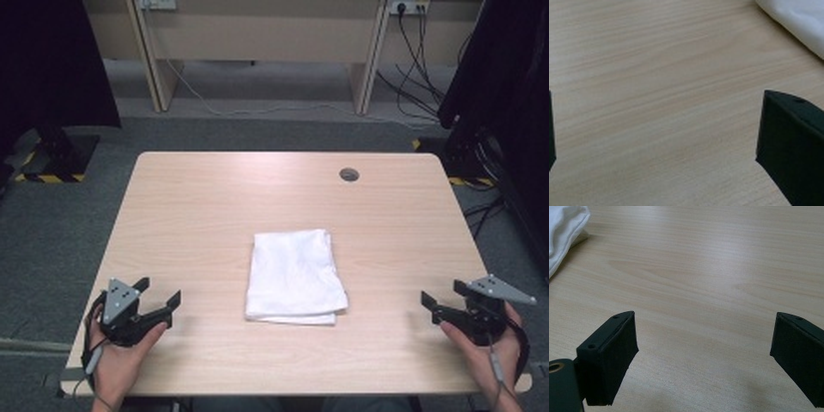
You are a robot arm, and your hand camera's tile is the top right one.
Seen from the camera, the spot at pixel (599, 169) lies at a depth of 14.2cm.
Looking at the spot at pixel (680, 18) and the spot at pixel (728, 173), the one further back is the spot at pixel (680, 18).
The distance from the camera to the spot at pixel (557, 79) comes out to 18.2cm.
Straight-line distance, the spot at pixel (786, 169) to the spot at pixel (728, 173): 6.2cm.
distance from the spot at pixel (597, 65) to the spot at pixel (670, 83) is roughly 4.8cm
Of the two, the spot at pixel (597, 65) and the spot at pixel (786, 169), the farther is the spot at pixel (597, 65).
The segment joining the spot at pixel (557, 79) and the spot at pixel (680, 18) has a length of 11.9cm.
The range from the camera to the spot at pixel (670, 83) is 19.4cm.
